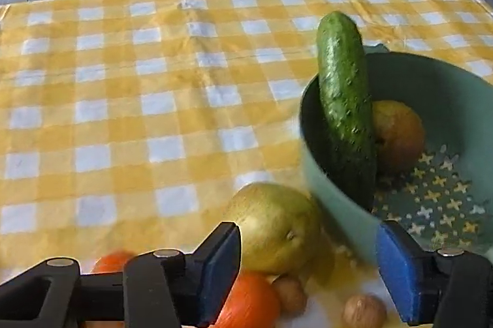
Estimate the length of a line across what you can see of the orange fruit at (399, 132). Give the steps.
Physical span ~ 5.9 cm
Edges: (397, 101), (402, 175)
Span in the image = sqrt((402 - 397)**2 + (175 - 101)**2) = 74 px
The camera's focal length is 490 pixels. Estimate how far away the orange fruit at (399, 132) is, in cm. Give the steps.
Distance = focal length * physical span / span in the image = 490 * 5.9 / 74 = 39.1 cm
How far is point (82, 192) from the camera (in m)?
0.34
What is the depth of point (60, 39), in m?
0.47
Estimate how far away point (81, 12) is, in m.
0.51
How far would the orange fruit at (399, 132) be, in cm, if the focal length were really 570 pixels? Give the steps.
Distance = focal length * physical span / span in the image = 570 * 5.9 / 74 = 45.4 cm
